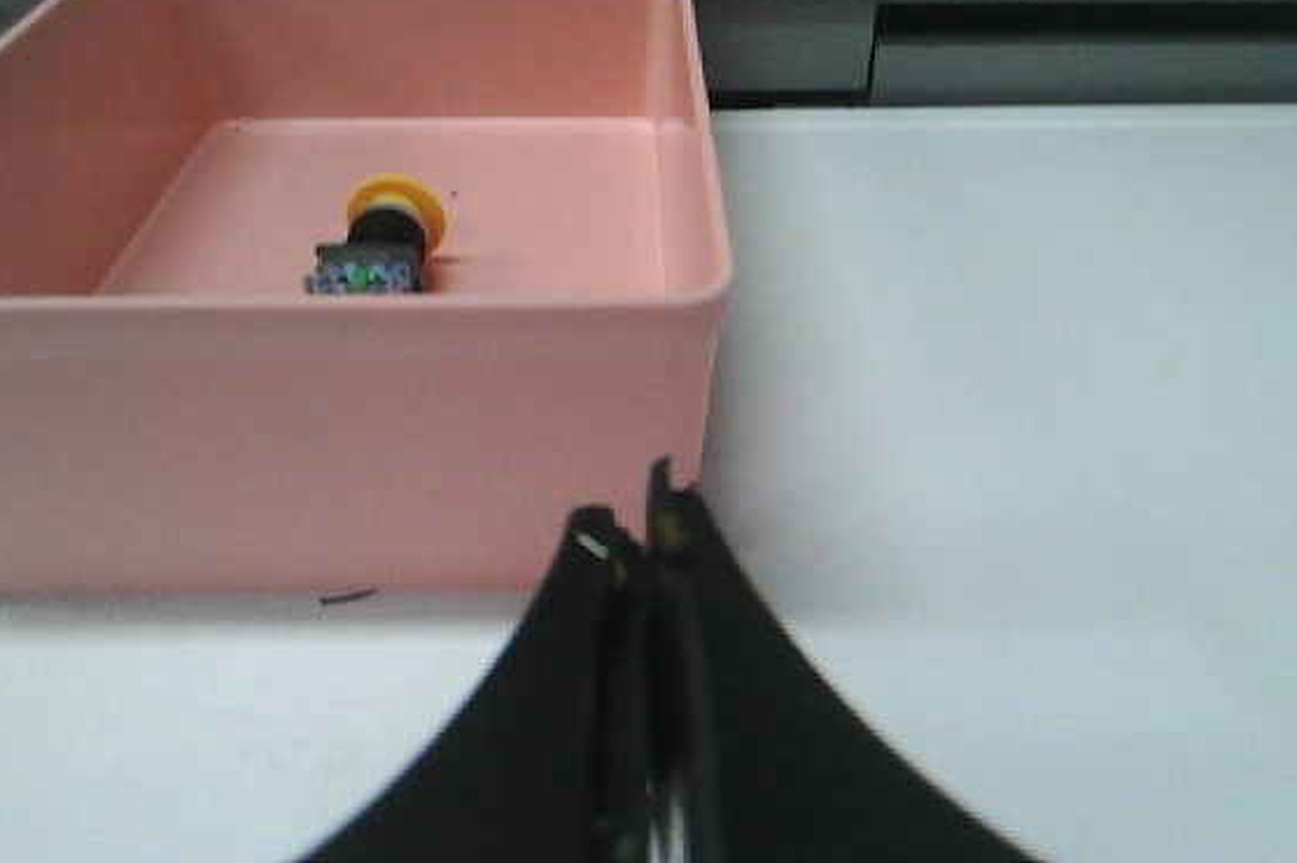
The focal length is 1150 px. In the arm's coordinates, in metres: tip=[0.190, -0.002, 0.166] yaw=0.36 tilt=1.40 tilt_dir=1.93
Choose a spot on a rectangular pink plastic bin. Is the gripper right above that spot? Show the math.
Rectangular pink plastic bin: pixel (127, 407)
Where the gripper would land: below the picture
Offset right in the picture ~ -0.126 m
Offset up in the picture ~ 0.140 m
Picture right, in the arm's axes = (cos(yaw), sin(yaw)) = (cos(0.36), sin(0.36)) = (0.936, 0.352)
Picture up, in the arm's axes = (-sin(yaw), cos(yaw)) = (-0.352, 0.936)
Move = offset right * picture right + offset up * picture up = -0.126 * (0.936, 0.352) + 0.140 * (-0.352, 0.936) = (-0.167, 0.087) m
Goal = tip + move = (0.190, -0.002) + (-0.167, 0.087) = (0.023, 0.085) m
Length of the move = sqrt((-0.167)**2 + 0.087**2) = 0.188 m
Lined up (within 0.02 m)? 0.188 >= 0.02, so no
